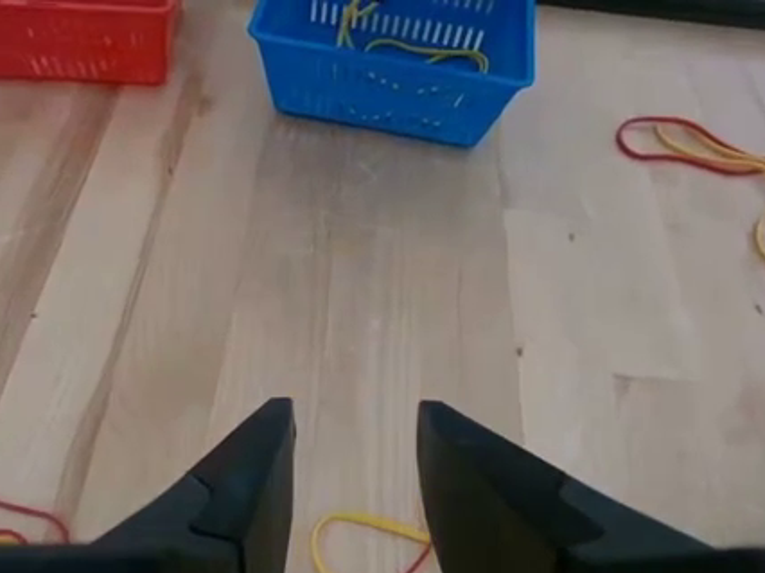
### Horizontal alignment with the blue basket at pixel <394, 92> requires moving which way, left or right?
Confirmed: right.

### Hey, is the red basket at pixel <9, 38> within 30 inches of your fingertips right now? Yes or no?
Yes

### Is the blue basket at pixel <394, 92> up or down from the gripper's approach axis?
Shift up.

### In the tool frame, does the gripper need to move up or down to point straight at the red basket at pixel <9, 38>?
Shift up.

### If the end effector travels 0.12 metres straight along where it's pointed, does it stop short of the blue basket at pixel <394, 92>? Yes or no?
Yes

